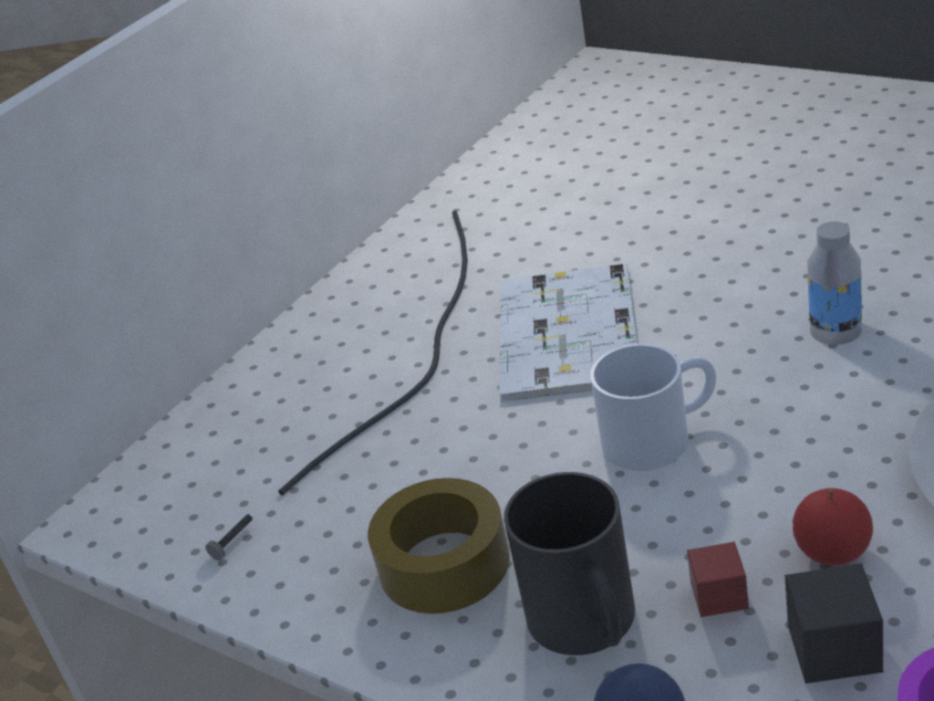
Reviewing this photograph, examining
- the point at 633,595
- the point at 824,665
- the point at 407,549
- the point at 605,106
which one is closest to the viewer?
the point at 824,665

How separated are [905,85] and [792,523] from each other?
793mm

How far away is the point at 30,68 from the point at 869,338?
385.7cm

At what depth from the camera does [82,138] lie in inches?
50.24

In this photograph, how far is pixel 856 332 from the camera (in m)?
1.334

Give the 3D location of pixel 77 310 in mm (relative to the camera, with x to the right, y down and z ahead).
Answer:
(-369, -38, 1314)

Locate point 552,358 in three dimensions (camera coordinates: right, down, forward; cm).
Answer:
(8.5, 0.8, 138.4)

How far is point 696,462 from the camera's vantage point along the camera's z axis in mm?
1237

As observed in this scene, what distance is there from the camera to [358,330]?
150.3cm

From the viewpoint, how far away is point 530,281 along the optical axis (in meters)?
1.503

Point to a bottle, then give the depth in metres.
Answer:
(835, 287), 1.297 metres

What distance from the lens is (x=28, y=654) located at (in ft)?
7.777

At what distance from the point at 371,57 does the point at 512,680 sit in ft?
2.638

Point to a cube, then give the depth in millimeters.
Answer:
[835, 623], 988 millimeters

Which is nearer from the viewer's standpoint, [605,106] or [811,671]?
[811,671]

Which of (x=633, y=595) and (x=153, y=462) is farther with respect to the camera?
(x=153, y=462)

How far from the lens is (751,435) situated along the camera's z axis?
1.253m

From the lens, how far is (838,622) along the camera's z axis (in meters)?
0.988

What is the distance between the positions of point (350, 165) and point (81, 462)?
47.5 cm
